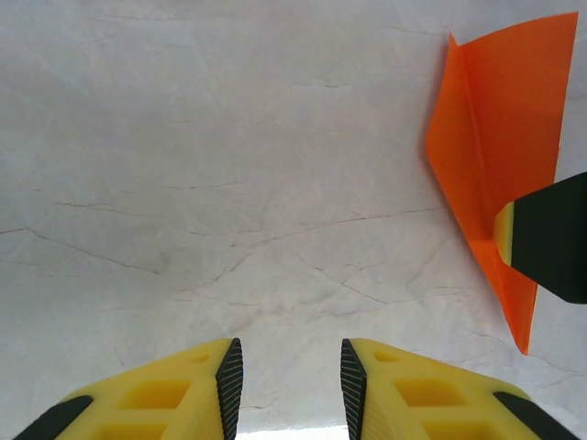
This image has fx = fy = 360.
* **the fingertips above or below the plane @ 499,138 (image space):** below
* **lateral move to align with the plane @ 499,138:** 0.13 meters right
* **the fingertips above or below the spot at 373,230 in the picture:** below
